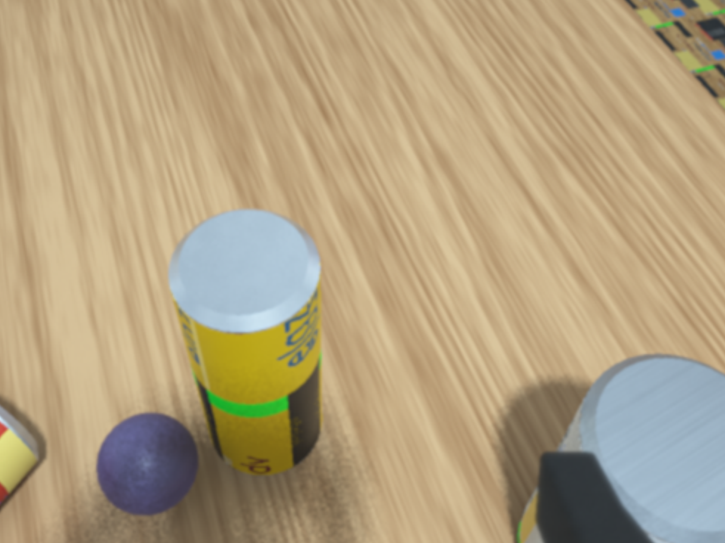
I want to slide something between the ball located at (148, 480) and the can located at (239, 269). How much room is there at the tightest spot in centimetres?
0.7 cm
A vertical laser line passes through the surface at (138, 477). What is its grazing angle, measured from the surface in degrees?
52°
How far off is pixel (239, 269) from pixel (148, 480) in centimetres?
11.2 cm
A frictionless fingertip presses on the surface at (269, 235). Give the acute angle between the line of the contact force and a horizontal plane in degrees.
90°
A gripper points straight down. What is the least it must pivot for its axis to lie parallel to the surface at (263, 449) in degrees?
0°
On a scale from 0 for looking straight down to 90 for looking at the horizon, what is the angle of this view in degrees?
35°
